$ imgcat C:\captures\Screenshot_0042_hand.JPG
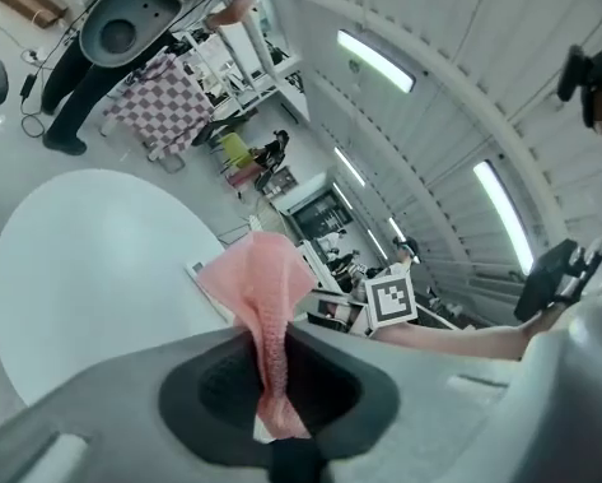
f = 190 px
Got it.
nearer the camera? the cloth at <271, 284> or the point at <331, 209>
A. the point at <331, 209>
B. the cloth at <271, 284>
B. the cloth at <271, 284>
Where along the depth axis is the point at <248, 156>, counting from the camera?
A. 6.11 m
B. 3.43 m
B. 3.43 m
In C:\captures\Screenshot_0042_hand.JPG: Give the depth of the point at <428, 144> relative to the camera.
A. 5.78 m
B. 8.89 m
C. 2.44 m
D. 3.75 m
C. 2.44 m
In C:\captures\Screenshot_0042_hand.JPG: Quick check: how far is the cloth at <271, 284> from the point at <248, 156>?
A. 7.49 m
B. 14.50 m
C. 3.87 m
C. 3.87 m
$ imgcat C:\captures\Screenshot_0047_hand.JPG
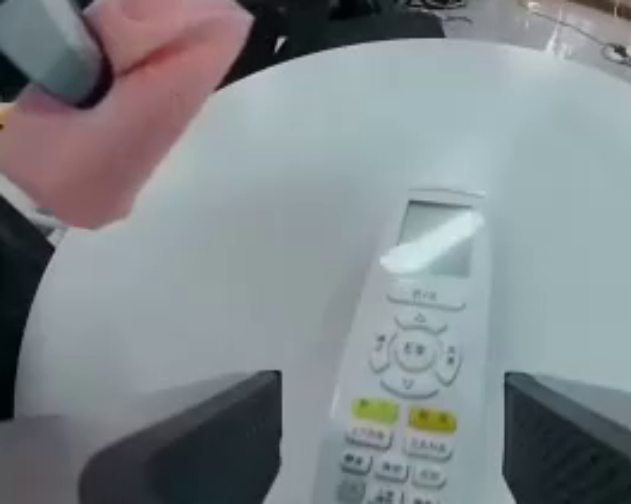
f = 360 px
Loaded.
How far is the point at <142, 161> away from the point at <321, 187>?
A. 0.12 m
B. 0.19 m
A. 0.12 m
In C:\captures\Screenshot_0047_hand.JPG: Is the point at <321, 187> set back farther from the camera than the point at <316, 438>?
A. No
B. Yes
B. Yes
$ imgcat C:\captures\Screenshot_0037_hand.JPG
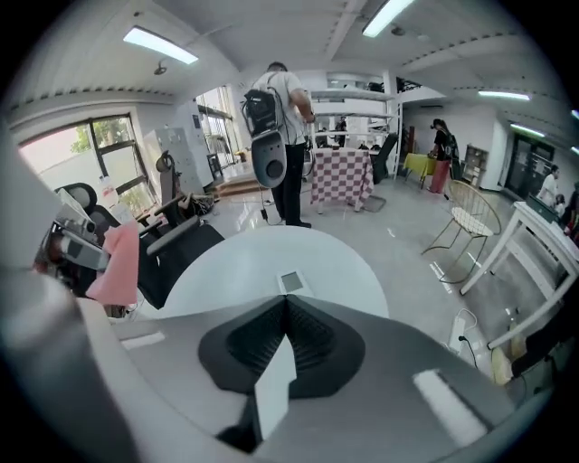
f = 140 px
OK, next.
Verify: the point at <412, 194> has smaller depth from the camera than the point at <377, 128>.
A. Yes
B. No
A. Yes
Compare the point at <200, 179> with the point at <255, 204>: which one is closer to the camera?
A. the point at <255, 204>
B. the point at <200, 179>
A. the point at <255, 204>
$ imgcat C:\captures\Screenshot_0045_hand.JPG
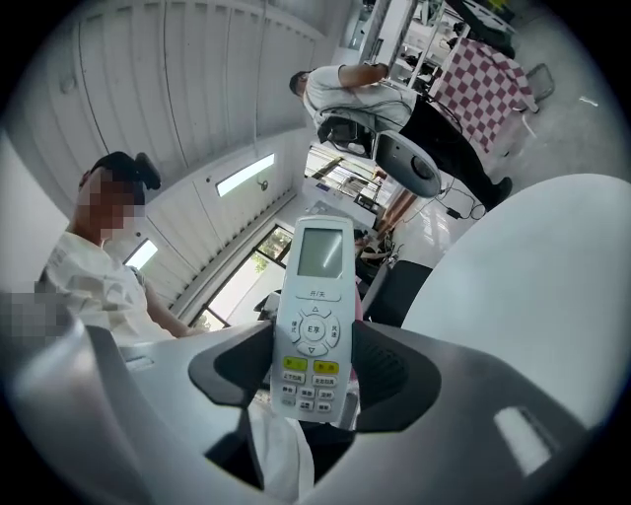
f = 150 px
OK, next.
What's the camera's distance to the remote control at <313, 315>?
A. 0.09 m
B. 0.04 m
A. 0.09 m
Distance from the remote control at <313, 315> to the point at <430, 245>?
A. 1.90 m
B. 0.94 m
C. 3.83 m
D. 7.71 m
A. 1.90 m
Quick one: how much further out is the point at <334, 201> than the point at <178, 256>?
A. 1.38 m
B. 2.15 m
B. 2.15 m
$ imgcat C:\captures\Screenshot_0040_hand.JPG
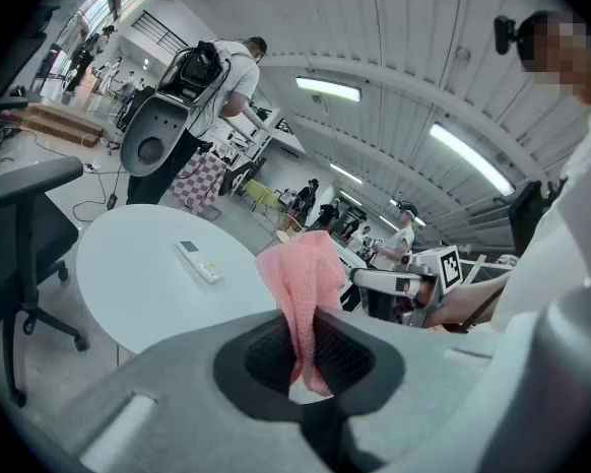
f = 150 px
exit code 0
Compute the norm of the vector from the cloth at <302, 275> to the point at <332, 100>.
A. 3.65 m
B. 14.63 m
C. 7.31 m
A. 3.65 m
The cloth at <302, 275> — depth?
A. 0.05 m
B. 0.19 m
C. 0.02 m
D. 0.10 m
D. 0.10 m
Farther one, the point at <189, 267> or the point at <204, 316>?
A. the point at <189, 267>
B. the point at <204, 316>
A. the point at <189, 267>
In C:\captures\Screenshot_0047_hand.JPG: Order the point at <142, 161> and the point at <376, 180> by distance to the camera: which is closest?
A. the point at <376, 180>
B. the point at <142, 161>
B. the point at <142, 161>
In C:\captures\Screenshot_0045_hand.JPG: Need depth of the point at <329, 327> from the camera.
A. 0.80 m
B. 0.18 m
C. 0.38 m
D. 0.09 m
D. 0.09 m
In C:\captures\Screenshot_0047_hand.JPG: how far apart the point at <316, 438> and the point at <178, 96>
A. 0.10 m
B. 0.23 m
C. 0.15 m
C. 0.15 m
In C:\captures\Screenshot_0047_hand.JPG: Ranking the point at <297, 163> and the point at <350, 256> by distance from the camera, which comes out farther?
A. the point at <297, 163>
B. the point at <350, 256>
A. the point at <297, 163>
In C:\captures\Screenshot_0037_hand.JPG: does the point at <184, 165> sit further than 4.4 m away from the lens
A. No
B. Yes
A. No
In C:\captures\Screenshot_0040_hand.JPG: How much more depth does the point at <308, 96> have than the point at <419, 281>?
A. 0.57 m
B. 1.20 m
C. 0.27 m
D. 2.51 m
D. 2.51 m
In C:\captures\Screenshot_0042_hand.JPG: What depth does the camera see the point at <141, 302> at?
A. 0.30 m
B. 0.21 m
B. 0.21 m
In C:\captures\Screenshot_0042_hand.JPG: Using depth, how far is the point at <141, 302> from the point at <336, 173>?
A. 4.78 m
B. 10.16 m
A. 4.78 m
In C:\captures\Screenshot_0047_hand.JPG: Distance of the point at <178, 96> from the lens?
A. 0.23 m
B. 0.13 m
B. 0.13 m
